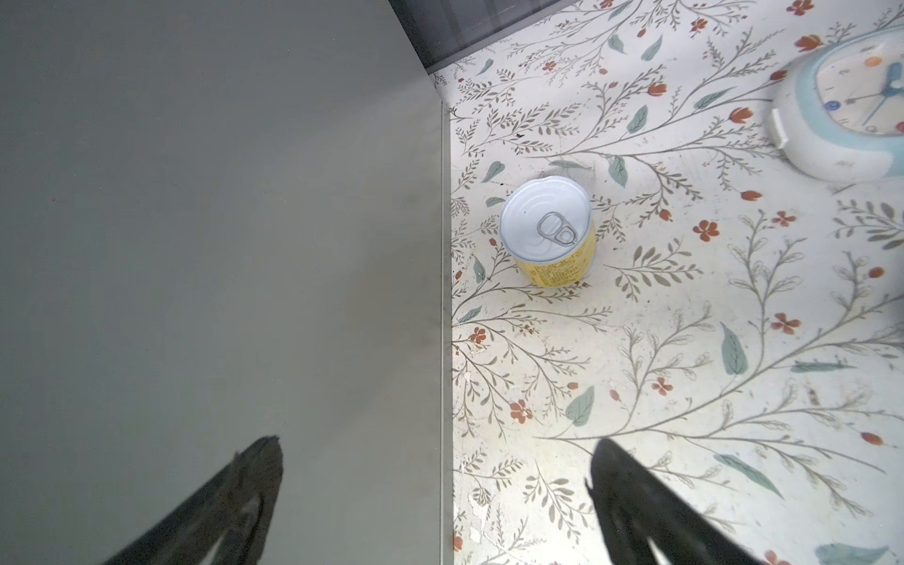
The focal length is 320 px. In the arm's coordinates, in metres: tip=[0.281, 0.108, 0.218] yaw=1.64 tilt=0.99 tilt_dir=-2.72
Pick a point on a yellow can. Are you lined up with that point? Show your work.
Yellow can: pixel (544, 220)
Where the gripper would land, going straight down: (548, 441)
Gap right in the picture: about 0.031 m
Gap up in the picture: about 0.155 m
Picture right, in the arm's axes = (cos(yaw), sin(yaw)) = (cos(1.64), sin(1.64)) = (-0.069, 0.998)
Picture up, in the arm's axes = (-sin(yaw), cos(yaw)) = (-0.998, -0.069)
Move = gap right * picture right + gap up * picture up = 0.031 * (-0.069, 0.998) + 0.155 * (-0.998, -0.069) = (-0.157, 0.020) m
Target = tip + move = (0.281, 0.108) + (-0.157, 0.020) = (0.124, 0.128) m
Distance to move = sqrt((-0.157)^2 + 0.020^2) = 0.158 m
Lined up (within 0.02 m)? 0.158 >= 0.02, so no
